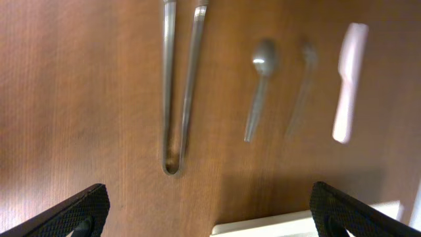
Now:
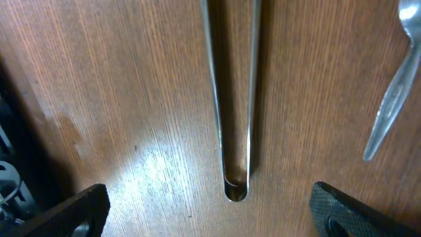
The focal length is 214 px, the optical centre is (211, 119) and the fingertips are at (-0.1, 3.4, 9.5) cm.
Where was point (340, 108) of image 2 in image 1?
[232, 107]
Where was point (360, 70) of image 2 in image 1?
[240, 86]
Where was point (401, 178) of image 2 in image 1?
[263, 153]
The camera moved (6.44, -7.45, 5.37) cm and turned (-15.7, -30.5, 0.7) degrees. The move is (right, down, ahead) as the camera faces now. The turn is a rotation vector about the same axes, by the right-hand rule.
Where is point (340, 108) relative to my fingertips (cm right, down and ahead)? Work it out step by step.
In image 1: (232, 107)
Lens distortion: small
Without the rotation = (232, 107) rotated by (15.7, 30.5, -0.7) degrees = (374, 32)
Disparity in y = 32 - 108 = -76 px
Pixels from centre = 32 - 119 = -87 px
Depth = (focal length * move down - pixels from centre * move ahead) / disparity = (214 * (-7.45) - (-87) * 5.37) / (-76) = (-1594.3 - (-467.19)) / (-76) = -1127.11 / (-76) = 14.8 cm
Right of the camera ~ 9.1 cm
Down from the camera ~ -0.7 cm
From the fingertips = (right, down, depth) - fingertips = (9.1, -0.7, 14.8) - (-0.1, 3.4, 9.5) = (9.2, -4.1, 5.3) cm
If I closed now, would that point be between the fingertips? no
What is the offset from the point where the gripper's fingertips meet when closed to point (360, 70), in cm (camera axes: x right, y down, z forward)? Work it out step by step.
In image 1: (240, 86)
Lens distortion: small
Without the rotation = (240, 86) rotated by (15.7, 30.5, -0.7) degrees = (391, -1)
Disparity in y = -1 - 70 = -71 px
Pixels from centre = -1 - 119 = -120 px
Depth = (focal length * move down - pixels from centre * move ahead) / disparity = (214 * (-7.45) - (-120) * 5.37) / (-71) = (-1594.3 - (-644.4)) / (-71) = -949.9 / (-71) = 13.4 cm
Right of the camera = (x - centre x) * depth / focal length = (360 - 211) * 13.4 / 214 = 9.3 cm
Down from the camera = (y - centre y) * depth / focal length = (70 - 119) * 13.4 / 214 = -3.1 cm
From the fingertips = (right, down, depth) - fingertips = (9.3, -3.1, 13.4) - (-0.1, 3.4, 9.5) = (9.4, -6.5, 3.9) cm
If I closed now, would that point be between the fingertips? no
